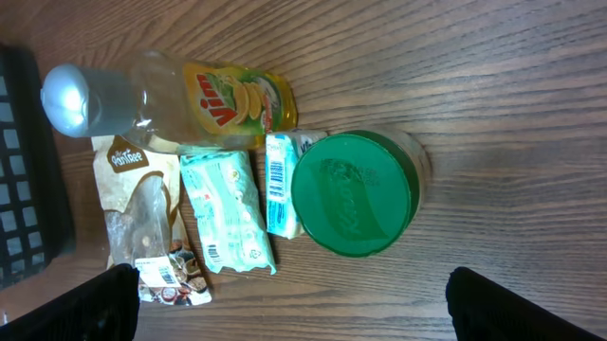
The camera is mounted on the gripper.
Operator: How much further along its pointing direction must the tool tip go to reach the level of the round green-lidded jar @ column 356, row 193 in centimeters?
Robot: 6.6
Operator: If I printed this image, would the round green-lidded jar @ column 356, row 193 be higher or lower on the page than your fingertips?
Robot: higher
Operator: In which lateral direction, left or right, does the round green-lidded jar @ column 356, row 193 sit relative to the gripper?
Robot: right
